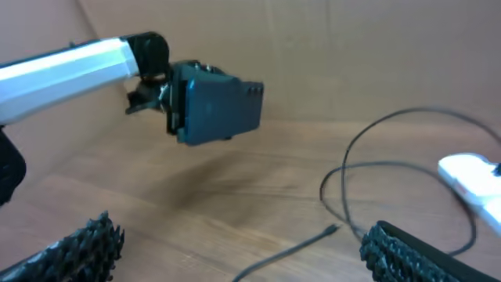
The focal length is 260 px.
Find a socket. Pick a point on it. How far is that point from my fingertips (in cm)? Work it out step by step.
Where the fingertips would meet: at (247, 233), depth ~ 9.5 cm
Socket: at (470, 174), depth ~ 37.9 cm
Ahead = object depth - fingertip depth = 37.9 - 9.5 = 28.4 cm
Right of the fingertips ~ 33.4 cm
Down from the fingertips ~ 1.7 cm
Straight-line distance = sqrt(ahead**2 + right**2 + down**2) = sqrt(28.4**2 + 33.4**2 + 1.7**2) = 43.9 cm
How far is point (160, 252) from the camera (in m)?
0.481
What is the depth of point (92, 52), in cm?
34.0
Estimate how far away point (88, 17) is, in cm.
91.0
